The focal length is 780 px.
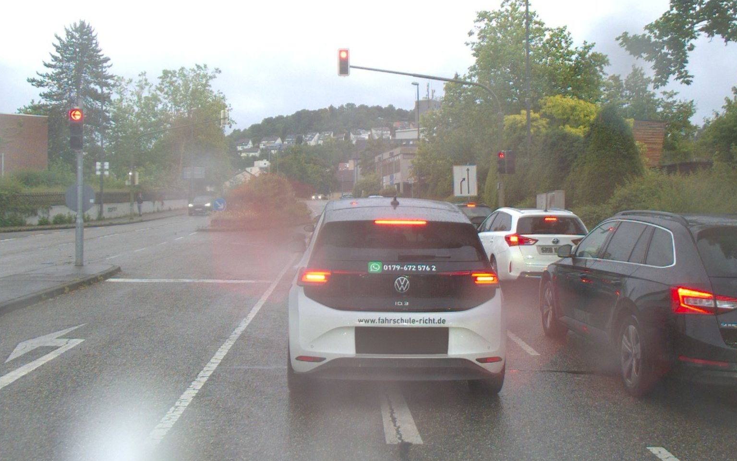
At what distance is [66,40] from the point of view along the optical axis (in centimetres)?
7896

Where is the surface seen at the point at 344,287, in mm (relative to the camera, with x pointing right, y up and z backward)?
(-179, -411, -5849)

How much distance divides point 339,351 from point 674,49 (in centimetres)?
1223

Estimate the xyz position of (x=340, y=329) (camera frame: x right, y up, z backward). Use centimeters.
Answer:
(-21, -69, -573)

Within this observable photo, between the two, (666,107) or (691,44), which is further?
(666,107)

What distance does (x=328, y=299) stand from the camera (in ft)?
19.0

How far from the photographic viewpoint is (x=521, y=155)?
108 ft

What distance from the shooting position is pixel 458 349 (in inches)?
227

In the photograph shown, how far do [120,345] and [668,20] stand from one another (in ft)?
39.9

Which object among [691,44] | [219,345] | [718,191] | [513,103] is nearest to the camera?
[219,345]

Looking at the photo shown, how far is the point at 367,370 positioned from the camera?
5.73 m

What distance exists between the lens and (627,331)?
6.62 metres

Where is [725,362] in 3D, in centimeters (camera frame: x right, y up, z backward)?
(252, -89, -551)

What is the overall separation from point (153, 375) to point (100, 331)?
2.47 meters

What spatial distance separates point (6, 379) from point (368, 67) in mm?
23932

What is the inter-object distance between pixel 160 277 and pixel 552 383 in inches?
428

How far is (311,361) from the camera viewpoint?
580cm

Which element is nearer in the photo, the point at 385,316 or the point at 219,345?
the point at 385,316

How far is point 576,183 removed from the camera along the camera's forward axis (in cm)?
2725

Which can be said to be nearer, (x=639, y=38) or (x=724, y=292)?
(x=724, y=292)

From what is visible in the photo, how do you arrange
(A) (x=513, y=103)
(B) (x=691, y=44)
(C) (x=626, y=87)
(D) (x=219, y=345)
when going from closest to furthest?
(D) (x=219, y=345), (B) (x=691, y=44), (A) (x=513, y=103), (C) (x=626, y=87)

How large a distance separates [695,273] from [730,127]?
64.9 feet

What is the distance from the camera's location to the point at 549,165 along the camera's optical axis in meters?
29.7
